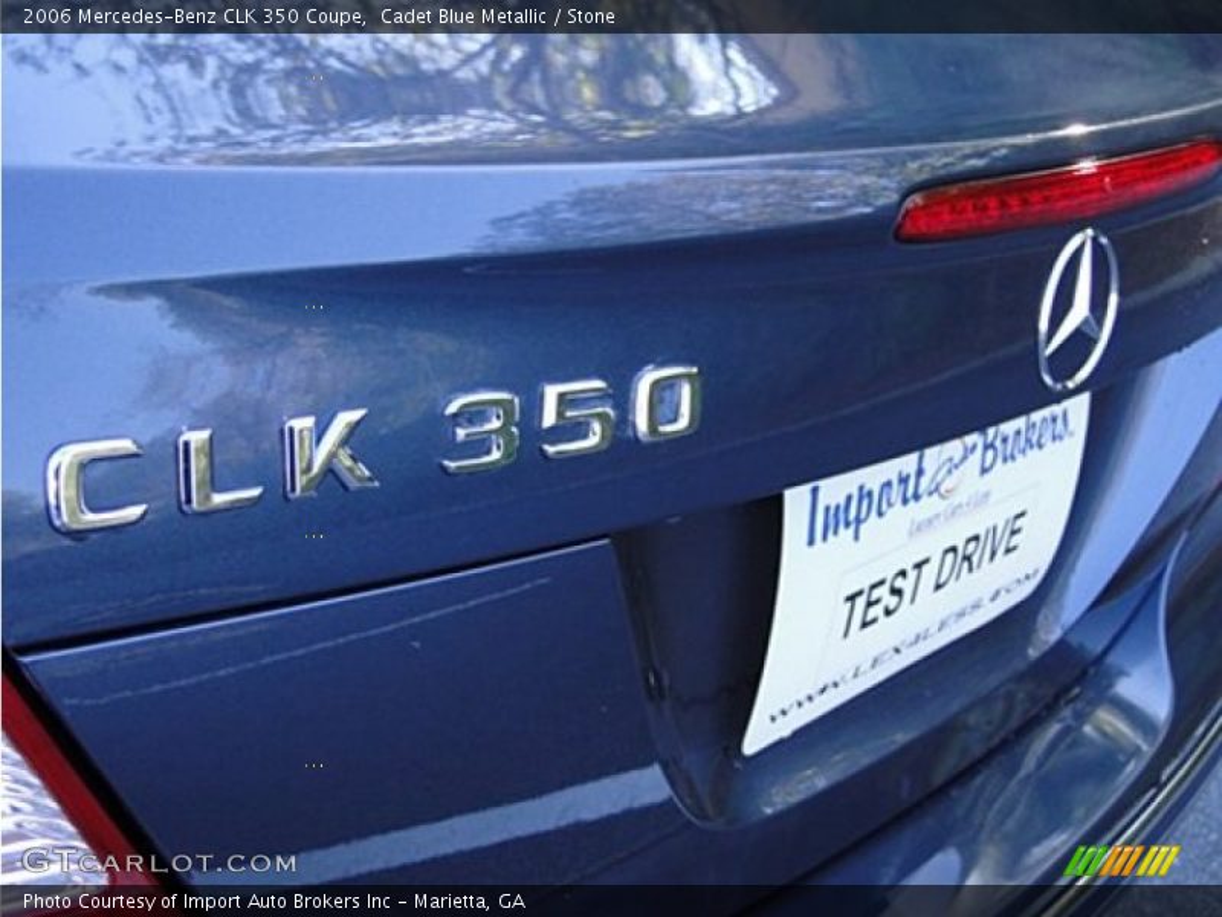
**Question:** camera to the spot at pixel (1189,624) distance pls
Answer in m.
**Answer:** ~1.303m

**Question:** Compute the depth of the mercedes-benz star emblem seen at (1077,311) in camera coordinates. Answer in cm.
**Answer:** ~108.0cm

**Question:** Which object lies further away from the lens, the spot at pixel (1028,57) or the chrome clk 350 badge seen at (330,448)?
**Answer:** The spot at pixel (1028,57)

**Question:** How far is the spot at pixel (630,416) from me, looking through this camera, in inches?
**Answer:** ~36.6in

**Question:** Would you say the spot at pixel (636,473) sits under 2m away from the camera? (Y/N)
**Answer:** Y

